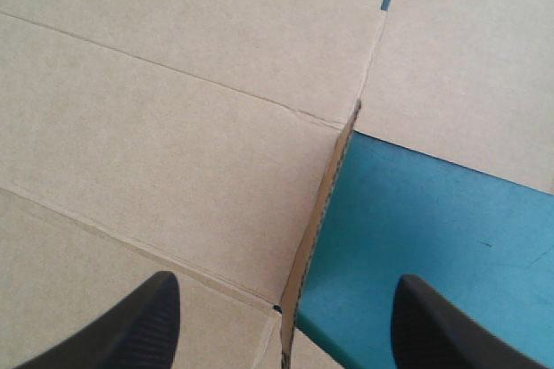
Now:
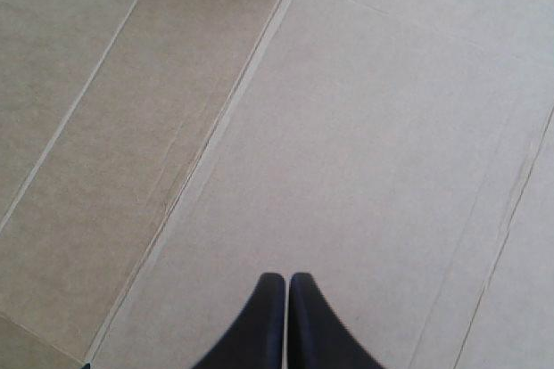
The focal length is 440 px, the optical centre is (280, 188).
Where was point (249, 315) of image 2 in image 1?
on the gripper
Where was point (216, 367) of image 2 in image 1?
on the gripper
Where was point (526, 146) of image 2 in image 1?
out of view
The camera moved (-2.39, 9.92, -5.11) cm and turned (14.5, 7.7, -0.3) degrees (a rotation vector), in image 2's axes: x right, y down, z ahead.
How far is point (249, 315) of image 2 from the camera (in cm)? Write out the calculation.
In image 1: it moves with the camera, so can't triangulate
Estimated depth ≈ 9.3 cm
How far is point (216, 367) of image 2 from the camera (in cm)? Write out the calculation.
In image 1: it moves with the camera, so can't triangulate
Estimated depth ≈ 7.4 cm
